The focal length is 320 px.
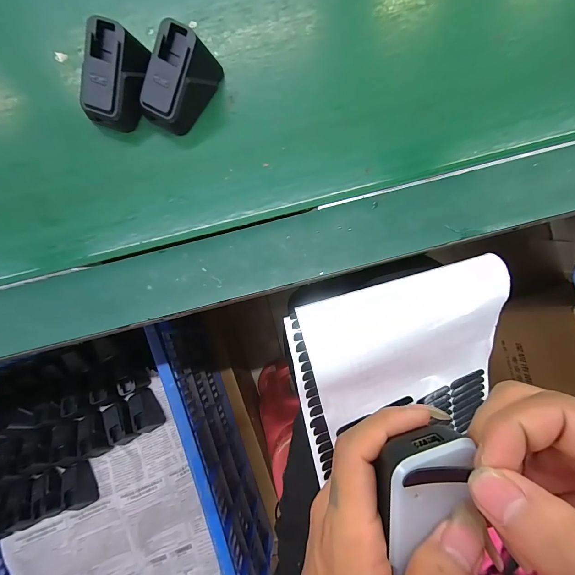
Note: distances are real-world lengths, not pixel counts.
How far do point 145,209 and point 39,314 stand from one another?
0.114 metres

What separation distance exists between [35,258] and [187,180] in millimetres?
135

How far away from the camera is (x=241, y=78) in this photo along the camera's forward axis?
0.272m

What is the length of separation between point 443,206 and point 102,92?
0.277 m

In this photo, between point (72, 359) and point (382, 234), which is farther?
point (72, 359)

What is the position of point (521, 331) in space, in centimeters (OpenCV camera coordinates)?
(52.3, 9.8, 70.5)

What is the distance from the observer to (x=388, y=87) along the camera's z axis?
263 millimetres

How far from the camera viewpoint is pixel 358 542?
129 millimetres

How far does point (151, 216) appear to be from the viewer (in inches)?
10.36

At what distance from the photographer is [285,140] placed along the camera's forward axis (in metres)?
0.263

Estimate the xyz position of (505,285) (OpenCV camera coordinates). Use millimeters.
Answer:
(171, -1, 249)

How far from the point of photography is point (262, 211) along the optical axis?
0.261 meters

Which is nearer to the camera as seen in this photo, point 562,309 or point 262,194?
point 262,194

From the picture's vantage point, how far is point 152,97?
0.801 feet

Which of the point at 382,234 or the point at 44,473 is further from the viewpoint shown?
the point at 44,473

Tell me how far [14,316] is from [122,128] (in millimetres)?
171

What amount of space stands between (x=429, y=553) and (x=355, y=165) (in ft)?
0.805

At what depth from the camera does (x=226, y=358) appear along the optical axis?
728 mm

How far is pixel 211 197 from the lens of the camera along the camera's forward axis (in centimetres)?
25.9

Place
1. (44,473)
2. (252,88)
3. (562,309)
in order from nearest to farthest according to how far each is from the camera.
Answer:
(252,88) < (44,473) < (562,309)

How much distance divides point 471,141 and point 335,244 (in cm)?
14.2

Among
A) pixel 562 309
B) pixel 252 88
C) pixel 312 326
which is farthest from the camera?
pixel 562 309

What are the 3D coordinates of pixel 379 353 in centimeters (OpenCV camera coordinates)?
(7.2, 5.2, 24.8)
